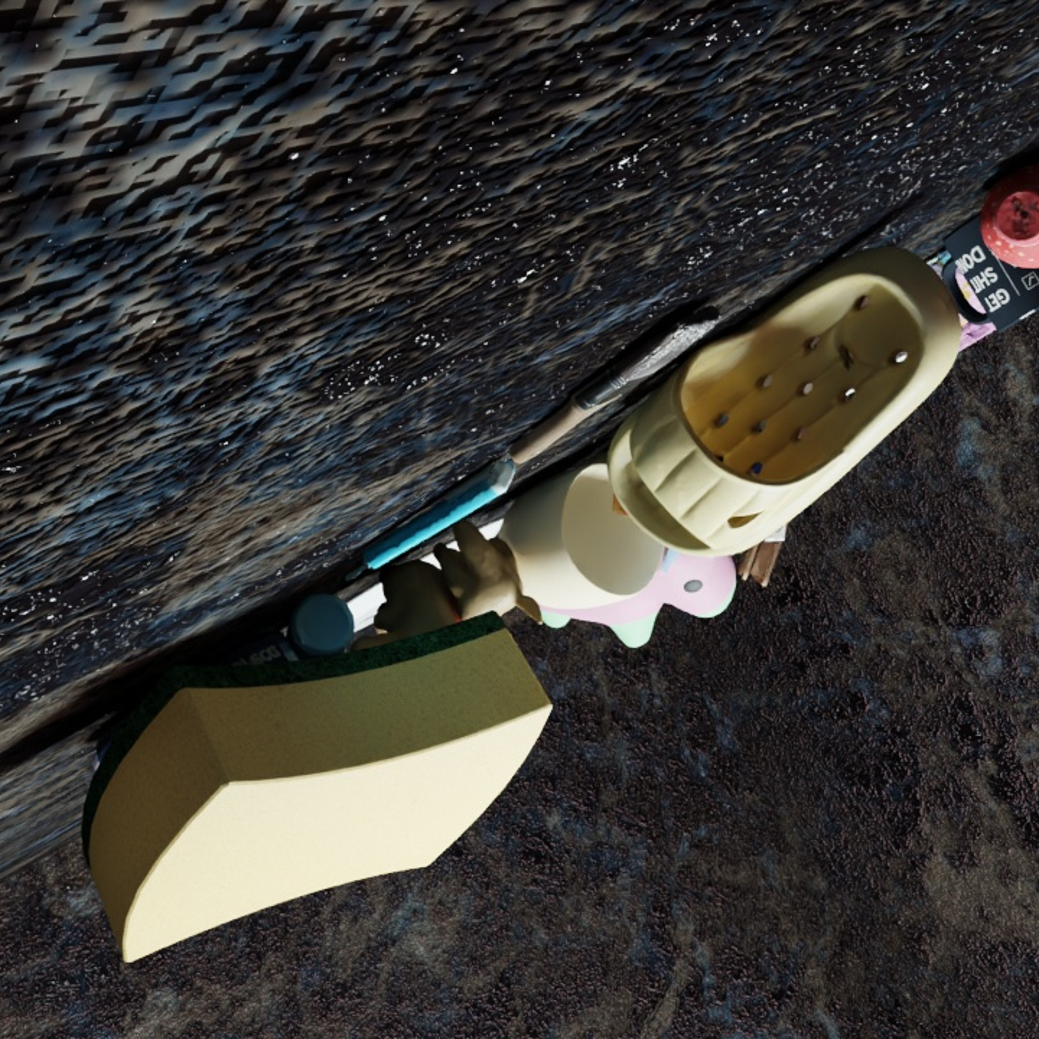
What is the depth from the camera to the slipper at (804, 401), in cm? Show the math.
Edges: (641, 528), (931, 271)
Real size parallel to the image plane ≈ 21.7 cm
Apparent size = sqrt((931 - 641)^2 + (528 - 271)^2) = 387 px
Focal length ≈ 1320 px
Distance from the camera = focal length * real size / apparent size = 1320 * 21.7 / 387 = 74.0 cm
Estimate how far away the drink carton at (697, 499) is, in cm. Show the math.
Edges: (613, 494), (782, 503)
Real size parallel to the image plane ≈ 11.1 cm
Apparent size = sqrt((782 - 613)^2 + (503 - 494)^2) = 169 px
Distance from the camera = focal length * real size / apparent size = 1320 * 11.1 / 169 = 86.7 cm
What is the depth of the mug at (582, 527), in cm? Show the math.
Edges: (522, 592), (644, 531)
Real size parallel to the image plane ≈ 9.9 cm
Apparent size = sqrt((644 - 522)^2 + (592 - 531)^2) = 136 px
Distance from the camera = focal length * real size / apparent size = 1320 * 9.9 / 136 = 96.1 cm
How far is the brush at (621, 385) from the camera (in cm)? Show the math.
Edges: (509, 457), (717, 308)
Real size parallel to the image plane ≈ 12.2 cm
Apparent size = sqrt((717 - 509)^2 + (457 - 308)^2) = 256 px
Distance from the camera = focal length * real size / apparent size = 1320 * 12.2 / 256 = 62.9 cm
